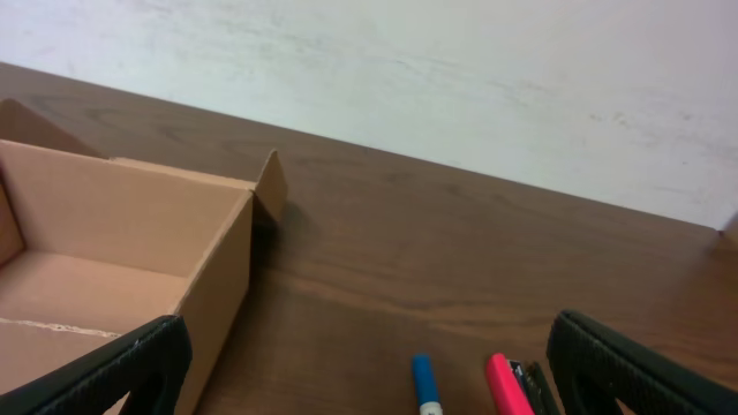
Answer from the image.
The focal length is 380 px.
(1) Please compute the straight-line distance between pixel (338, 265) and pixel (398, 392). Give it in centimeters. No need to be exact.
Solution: approx. 13 centimeters
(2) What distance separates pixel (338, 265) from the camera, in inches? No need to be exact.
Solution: approx. 14 inches
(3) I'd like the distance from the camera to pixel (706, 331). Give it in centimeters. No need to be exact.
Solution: approx. 39 centimeters
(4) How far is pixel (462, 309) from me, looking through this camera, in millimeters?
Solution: approx. 350 millimeters
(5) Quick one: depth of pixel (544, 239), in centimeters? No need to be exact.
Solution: approx. 49 centimeters
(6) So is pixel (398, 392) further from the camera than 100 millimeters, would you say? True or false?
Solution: true
